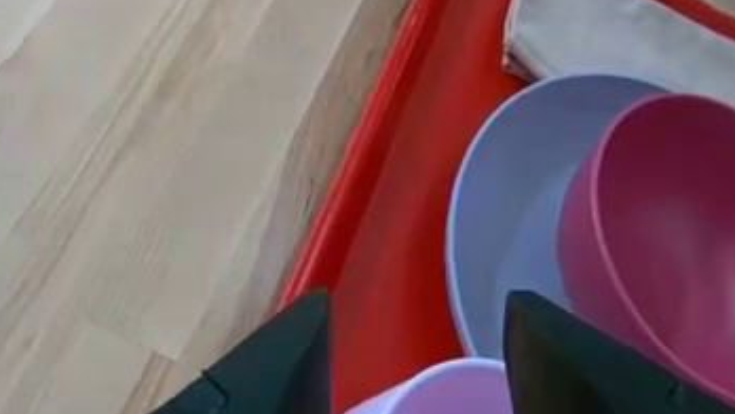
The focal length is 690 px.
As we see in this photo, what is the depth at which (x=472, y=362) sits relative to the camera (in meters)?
0.230

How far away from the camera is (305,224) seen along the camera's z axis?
336 mm

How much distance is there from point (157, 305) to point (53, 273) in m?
0.045

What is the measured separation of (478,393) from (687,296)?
0.617 feet

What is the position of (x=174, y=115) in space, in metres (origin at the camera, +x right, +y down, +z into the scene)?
(-0.095, -0.045, 0.336)

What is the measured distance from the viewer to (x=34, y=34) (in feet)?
1.074

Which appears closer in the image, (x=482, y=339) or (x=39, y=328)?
(x=39, y=328)

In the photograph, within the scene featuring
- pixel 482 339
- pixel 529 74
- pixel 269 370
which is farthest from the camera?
pixel 529 74

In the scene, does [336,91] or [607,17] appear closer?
[336,91]

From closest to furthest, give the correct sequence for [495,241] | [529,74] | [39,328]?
[39,328] → [495,241] → [529,74]

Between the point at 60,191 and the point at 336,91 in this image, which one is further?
the point at 336,91

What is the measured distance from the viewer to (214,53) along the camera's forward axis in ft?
1.171

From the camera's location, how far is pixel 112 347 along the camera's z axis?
0.285 m

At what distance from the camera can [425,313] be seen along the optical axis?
13.30 inches

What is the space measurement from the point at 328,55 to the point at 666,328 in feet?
0.769

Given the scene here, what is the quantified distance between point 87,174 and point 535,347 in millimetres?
268

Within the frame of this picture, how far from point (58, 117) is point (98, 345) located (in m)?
0.109

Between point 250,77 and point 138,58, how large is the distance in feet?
0.185

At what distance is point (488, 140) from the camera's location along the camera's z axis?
354mm

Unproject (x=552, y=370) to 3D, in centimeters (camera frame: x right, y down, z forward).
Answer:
(2.3, 2.0, 8.5)

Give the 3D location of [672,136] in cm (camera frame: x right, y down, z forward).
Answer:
(15.3, -3.5, 34.3)

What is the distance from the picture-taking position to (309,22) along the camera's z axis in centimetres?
38.6

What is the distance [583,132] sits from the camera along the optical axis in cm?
39.7
